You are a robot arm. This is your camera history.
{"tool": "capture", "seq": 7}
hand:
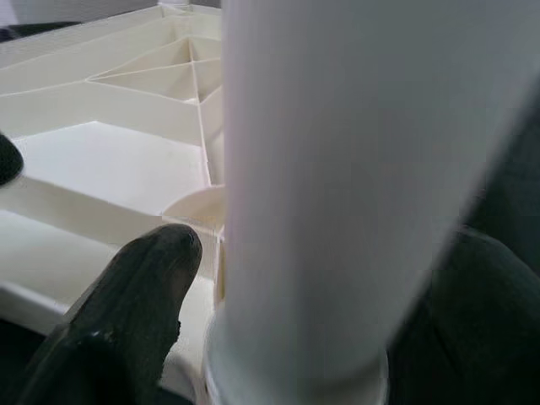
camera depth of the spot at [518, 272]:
7 cm.
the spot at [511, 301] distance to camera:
6 cm.
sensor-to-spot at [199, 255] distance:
10 cm.
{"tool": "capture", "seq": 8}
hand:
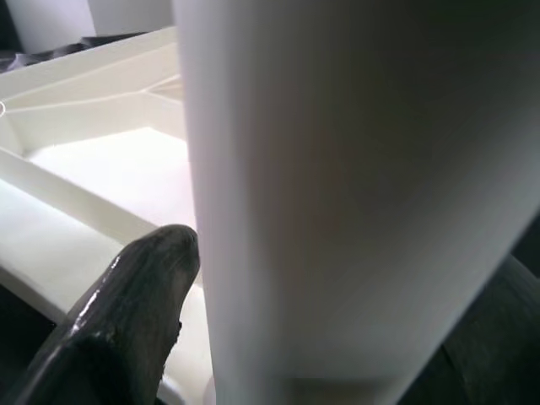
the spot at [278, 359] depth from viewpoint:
6 cm.
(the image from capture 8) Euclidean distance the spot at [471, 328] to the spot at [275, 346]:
4 cm.
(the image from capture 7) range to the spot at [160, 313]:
7 cm.
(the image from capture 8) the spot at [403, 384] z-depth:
6 cm.
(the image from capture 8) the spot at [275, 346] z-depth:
6 cm.
